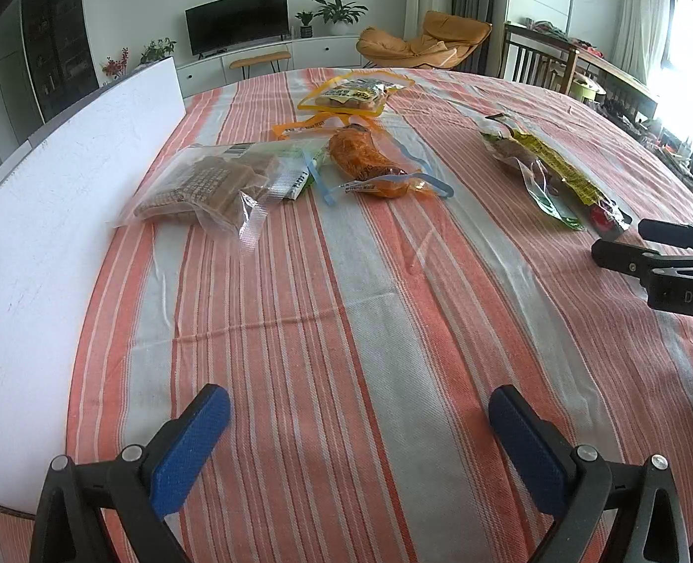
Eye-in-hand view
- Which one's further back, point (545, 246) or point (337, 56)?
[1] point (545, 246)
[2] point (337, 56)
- 2
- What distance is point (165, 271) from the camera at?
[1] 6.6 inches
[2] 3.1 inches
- 1
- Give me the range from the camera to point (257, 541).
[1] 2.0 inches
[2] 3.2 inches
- 2
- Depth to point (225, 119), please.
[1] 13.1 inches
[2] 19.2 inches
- 1
